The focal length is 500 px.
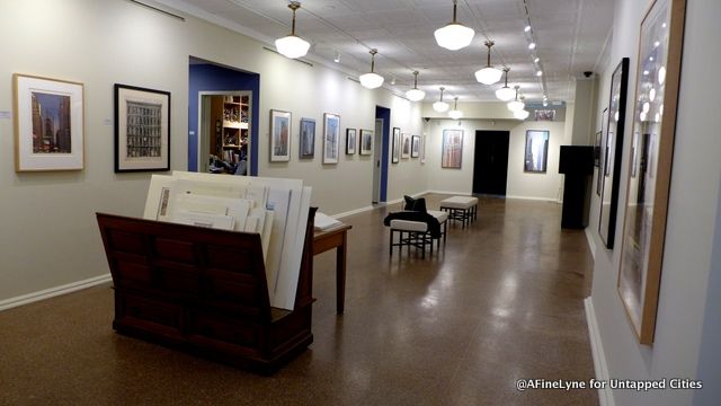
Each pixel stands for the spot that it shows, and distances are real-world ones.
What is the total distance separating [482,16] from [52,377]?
5.79 metres

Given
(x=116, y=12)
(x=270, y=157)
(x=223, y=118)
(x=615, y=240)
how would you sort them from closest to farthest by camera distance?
(x=615, y=240) → (x=116, y=12) → (x=270, y=157) → (x=223, y=118)

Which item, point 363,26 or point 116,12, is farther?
point 363,26

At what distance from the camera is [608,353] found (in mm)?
3221

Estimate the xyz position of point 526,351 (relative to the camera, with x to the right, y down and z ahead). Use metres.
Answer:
(1.29, 1.15, 3.87)

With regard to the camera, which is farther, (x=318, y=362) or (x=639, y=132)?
(x=318, y=362)

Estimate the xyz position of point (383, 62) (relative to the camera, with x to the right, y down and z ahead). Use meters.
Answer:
(0.45, -2.73, 9.72)

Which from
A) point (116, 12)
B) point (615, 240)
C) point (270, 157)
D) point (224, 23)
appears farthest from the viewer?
point (270, 157)

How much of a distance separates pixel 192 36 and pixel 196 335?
4.16 meters

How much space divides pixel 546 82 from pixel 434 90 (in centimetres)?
314

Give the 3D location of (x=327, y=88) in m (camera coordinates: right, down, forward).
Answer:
(-0.65, -2.23, 9.72)

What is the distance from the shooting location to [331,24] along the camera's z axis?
6863 mm

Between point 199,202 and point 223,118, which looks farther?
point 223,118

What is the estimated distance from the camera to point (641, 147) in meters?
2.45

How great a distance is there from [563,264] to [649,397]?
5403mm

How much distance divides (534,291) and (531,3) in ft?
10.7

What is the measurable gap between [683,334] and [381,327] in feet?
9.56

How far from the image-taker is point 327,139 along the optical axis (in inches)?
388

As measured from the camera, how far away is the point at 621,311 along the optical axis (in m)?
2.73

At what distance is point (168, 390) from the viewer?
3033 millimetres

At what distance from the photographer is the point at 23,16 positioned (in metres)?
4.34

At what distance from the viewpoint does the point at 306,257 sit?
12.0 ft

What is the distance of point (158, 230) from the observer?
3.43 meters
